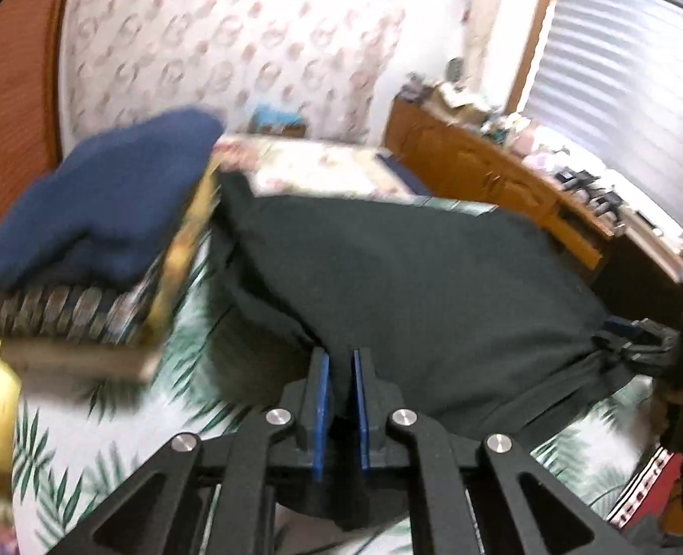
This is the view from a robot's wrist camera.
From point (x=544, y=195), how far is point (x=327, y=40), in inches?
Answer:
64.0 inches
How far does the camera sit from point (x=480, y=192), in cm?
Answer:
152.8 centimeters
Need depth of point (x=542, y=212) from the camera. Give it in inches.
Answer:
47.0 inches
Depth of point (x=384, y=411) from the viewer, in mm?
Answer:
82 millimeters
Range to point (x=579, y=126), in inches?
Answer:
49.5 inches
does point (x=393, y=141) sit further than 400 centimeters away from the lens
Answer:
Nope
